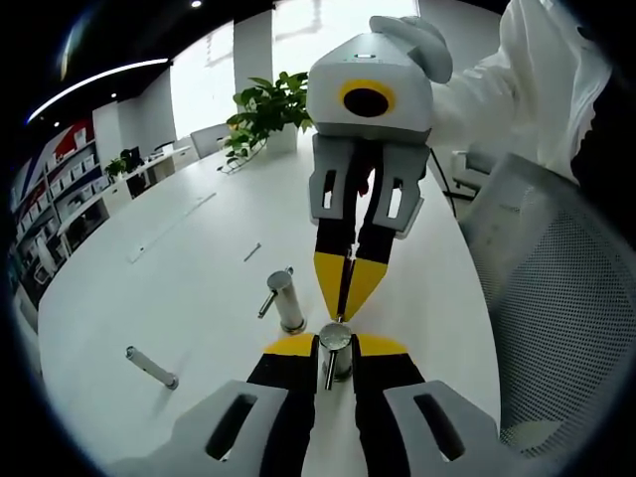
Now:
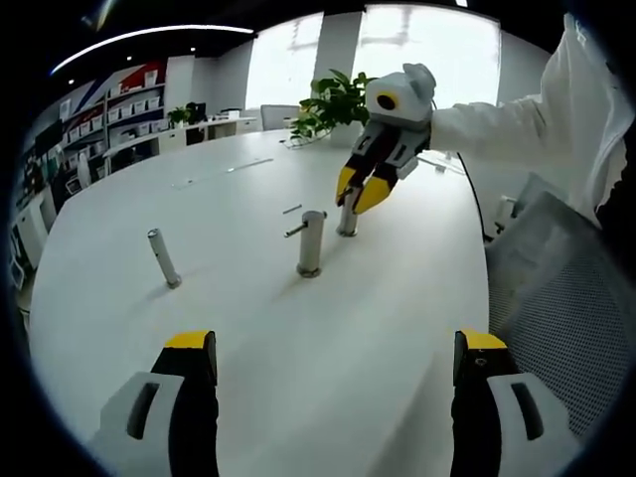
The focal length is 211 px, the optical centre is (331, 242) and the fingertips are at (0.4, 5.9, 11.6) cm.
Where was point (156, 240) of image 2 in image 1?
[138, 358]
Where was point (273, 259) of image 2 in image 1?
[251, 321]
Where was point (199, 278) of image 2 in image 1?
[190, 368]
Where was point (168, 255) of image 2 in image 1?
[155, 364]
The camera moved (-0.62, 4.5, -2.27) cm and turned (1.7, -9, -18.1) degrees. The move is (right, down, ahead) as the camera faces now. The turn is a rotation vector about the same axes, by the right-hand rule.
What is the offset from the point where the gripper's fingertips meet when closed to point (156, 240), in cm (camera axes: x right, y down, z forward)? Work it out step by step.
Match in image 1: (138, 358)
Lens distortion: too large to triangulate
Depth by eye ≈ 13.7 cm
Right of the camera ≈ -15.3 cm
Down from the camera ≈ -0.2 cm
From the fingertips = (right, down, depth) - fingertips = (-15.3, -0.2, 13.7) - (0.4, 5.9, 11.6) = (-15.7, -6.1, 2.1) cm
Between the fingers? no
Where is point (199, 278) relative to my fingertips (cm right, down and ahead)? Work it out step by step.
Match in image 1: (190, 368)
Lens distortion: too large to triangulate
Depth by eye ≈ 18.5 cm
Right of the camera ≈ -13.8 cm
Down from the camera ≈ 3.7 cm
From the fingertips = (right, down, depth) - fingertips = (-13.8, 3.7, 18.5) - (0.4, 5.9, 11.6) = (-14.2, -2.2, 6.9) cm
Between the fingers? no
